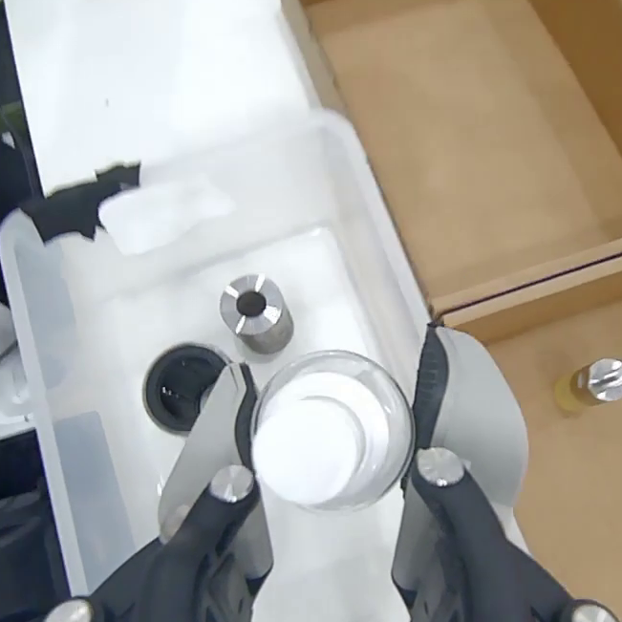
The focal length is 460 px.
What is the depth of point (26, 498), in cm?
64.0
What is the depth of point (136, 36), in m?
0.378
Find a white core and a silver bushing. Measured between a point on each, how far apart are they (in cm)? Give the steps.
White core: pixel (327, 444), depth ≈ 9.6 cm
Silver bushing: pixel (255, 314), depth ≈ 27.2 cm
Offset in the image plane ≈ 6.9 cm
Depth offset = 27.2 − 9.6 = 17.6 cm
Straight-line distance = √(offset in the image plane² + depth offset²) = √(6.9² + 17.6²) = 18.9 cm
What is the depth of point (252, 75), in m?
0.365
